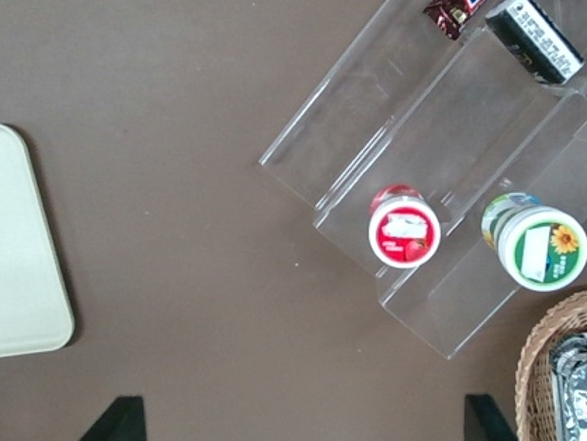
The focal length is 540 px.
Question: Is the spot at pixel (362, 440) less than 30 cm from the camera? Return a boolean.
Answer: False

Question: From the camera, how far is the spot at pixel (517, 52)? A rough figure will do.
Answer: 42 cm

Question: What's the distance from my viewpoint to the spot at pixel (400, 148)? A rough figure will do.
Answer: 57 cm

